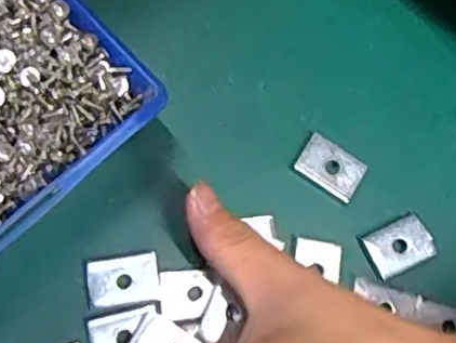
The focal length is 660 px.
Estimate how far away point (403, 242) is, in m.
0.275
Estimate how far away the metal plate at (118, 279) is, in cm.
26.5
